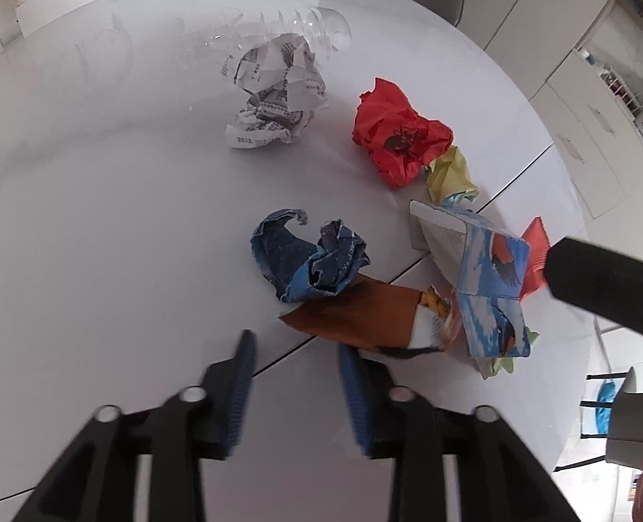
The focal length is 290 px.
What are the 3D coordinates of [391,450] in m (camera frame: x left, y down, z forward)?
(-0.019, 0.049, 0.061)

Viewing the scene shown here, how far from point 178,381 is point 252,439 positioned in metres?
0.044

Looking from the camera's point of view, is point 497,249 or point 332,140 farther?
point 332,140

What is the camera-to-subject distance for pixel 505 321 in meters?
0.122

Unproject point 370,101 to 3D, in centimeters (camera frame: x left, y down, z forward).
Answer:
(-3.1, -9.6, 15.3)

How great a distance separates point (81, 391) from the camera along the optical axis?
94 mm

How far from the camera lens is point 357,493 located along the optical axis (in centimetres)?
11.0

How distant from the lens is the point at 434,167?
16.6 centimetres

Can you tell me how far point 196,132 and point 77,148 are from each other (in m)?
0.093

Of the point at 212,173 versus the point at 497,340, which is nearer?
the point at 497,340

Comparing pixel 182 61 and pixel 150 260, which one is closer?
pixel 150 260

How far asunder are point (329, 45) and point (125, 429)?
283 mm

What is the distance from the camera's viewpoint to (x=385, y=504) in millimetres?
109

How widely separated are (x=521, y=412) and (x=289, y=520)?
167 mm

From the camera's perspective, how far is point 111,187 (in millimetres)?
134

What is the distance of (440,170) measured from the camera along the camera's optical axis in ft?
0.518

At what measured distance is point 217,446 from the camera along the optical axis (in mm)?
57
